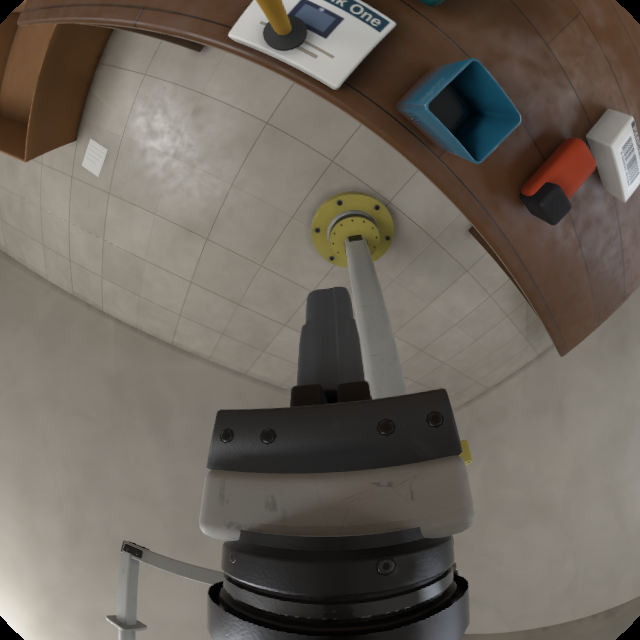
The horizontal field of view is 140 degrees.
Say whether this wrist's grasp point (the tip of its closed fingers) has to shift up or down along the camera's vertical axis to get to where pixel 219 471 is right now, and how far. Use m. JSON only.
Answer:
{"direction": "down", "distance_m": 0.051}

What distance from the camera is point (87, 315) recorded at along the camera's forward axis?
1.341m

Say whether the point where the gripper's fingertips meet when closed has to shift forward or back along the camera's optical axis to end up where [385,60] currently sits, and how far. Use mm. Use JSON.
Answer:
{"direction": "forward", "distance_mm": 55}

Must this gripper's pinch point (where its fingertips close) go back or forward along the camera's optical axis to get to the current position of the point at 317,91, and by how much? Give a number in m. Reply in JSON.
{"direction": "forward", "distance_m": 0.090}

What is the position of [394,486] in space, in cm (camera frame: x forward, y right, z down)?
(5.0, 1.7, 3.8)

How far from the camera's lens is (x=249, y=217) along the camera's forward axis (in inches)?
41.97

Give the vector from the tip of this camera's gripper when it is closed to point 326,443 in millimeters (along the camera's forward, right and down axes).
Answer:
(-68, -3, 41)

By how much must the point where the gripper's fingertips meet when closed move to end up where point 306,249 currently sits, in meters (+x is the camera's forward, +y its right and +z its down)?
(1.058, -0.068, -0.318)

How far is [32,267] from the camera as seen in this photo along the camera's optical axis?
1.106 meters

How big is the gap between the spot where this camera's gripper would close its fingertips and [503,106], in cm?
26.7

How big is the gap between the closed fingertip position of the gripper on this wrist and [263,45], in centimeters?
27.8

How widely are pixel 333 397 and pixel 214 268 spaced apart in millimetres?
1314

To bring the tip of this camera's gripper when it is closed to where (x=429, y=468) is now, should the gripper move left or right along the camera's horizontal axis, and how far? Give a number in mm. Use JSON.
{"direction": "right", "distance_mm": 21}

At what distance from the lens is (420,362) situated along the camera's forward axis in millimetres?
1823

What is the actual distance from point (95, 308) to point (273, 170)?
63.05 inches

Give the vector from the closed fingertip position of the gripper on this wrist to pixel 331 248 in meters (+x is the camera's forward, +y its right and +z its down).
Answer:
(0.942, 0.043, -0.290)

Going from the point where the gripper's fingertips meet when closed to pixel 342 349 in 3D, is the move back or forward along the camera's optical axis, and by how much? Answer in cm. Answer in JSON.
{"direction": "back", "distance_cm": 3.5}

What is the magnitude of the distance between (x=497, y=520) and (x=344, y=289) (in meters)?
2.688

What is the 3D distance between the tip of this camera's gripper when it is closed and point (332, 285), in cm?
122.0

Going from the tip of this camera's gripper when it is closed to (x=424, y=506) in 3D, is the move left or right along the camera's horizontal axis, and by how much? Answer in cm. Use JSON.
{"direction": "right", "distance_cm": 1.8}
